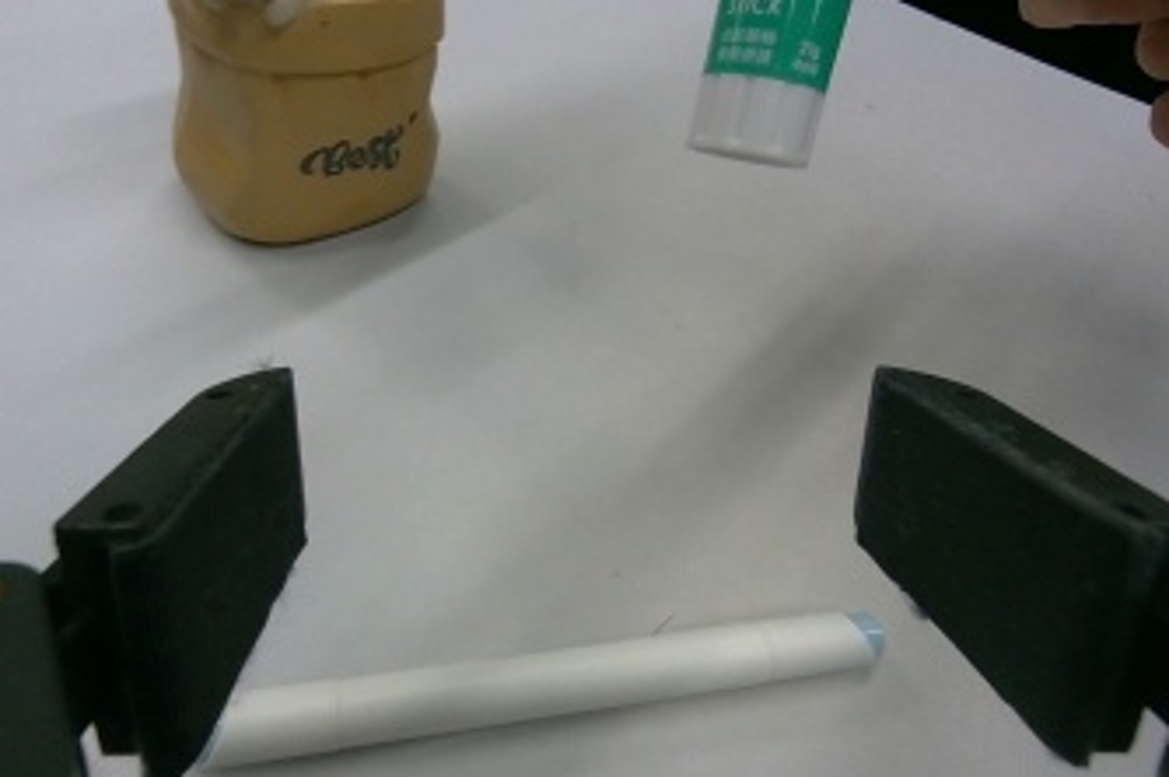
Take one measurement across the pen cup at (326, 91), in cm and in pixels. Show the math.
Actual span ≈ 7.2 cm
Opposite edges: (180, 91), (428, 91)
Apparent span = 428 - 180 = 248 px
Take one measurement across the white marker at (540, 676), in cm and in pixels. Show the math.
Actual span ≈ 1.2 cm
Opposite edges: (537, 655), (546, 714)
Apparent span = √((546 - 537)² + (714 - 655)²) = 60 px
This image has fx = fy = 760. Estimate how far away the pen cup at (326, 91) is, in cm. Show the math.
Distance from the camera = focal length × actual span / apparent span = 760 × 7.2 / 248 = 22.1 cm
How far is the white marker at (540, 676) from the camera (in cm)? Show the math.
Distance from the camera = focal length × actual span / apparent span = 760 × 1.2 / 60 = 15.2 cm
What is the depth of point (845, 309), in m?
0.263
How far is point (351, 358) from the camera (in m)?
0.217
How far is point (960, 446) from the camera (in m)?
0.080
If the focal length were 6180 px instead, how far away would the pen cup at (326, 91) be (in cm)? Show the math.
Distance from the camera = focal length × actual span / apparent span = 6180 × 7.2 / 248 = 179.4 cm
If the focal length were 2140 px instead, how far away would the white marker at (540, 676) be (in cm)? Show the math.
Distance from the camera = focal length × actual span / apparent span = 2140 × 1.2 / 60 = 42.8 cm
